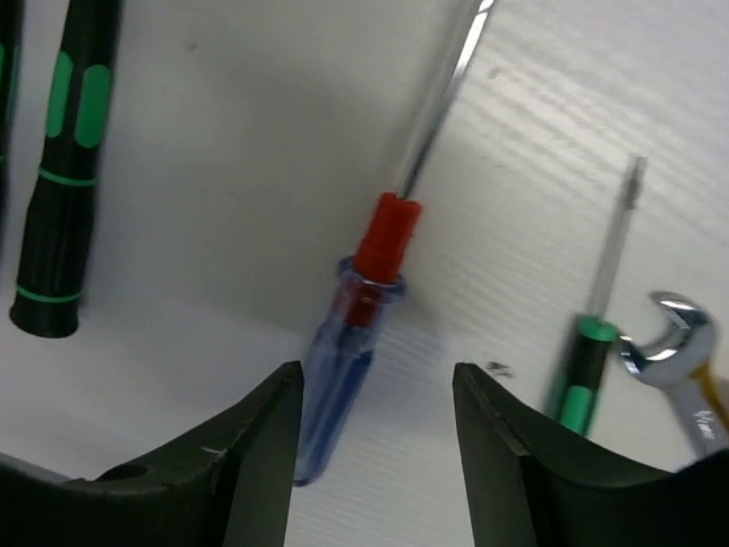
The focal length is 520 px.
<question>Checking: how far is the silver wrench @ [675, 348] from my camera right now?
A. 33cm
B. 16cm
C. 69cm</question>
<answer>B. 16cm</answer>
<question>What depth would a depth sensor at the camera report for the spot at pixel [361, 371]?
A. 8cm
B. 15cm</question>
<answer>B. 15cm</answer>
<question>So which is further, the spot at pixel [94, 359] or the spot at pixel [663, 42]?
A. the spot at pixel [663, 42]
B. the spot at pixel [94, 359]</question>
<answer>B. the spot at pixel [94, 359]</answer>
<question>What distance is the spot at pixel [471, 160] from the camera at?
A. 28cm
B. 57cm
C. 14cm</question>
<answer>C. 14cm</answer>
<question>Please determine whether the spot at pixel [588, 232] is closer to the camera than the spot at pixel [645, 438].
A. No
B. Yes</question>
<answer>B. Yes</answer>
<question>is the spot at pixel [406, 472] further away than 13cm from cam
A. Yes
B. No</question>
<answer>A. Yes</answer>
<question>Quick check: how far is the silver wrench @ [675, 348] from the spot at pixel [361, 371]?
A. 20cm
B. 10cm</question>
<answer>B. 10cm</answer>
